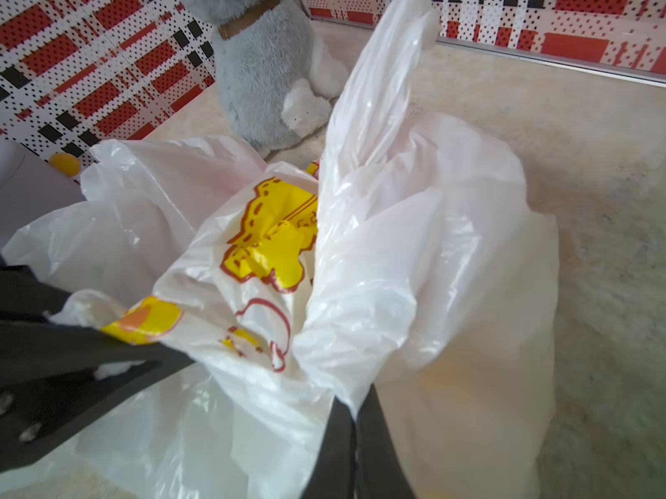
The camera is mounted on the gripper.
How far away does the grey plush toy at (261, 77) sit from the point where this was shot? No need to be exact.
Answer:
Roughly 12 inches
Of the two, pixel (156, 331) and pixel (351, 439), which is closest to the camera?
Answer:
Pixel (351, 439)
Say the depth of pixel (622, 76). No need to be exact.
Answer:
Roughly 11 inches
